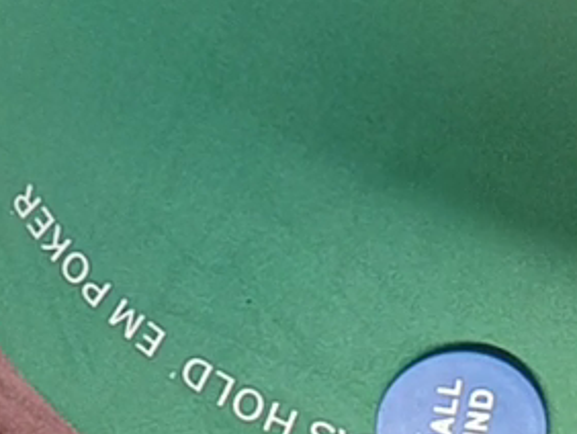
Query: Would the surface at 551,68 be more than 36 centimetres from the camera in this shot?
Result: no
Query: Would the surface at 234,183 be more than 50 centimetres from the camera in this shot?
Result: no
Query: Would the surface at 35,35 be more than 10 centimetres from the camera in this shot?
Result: yes
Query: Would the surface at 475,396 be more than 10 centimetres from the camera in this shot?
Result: yes
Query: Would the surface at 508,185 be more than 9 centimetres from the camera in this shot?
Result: yes
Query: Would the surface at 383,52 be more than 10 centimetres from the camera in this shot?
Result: yes
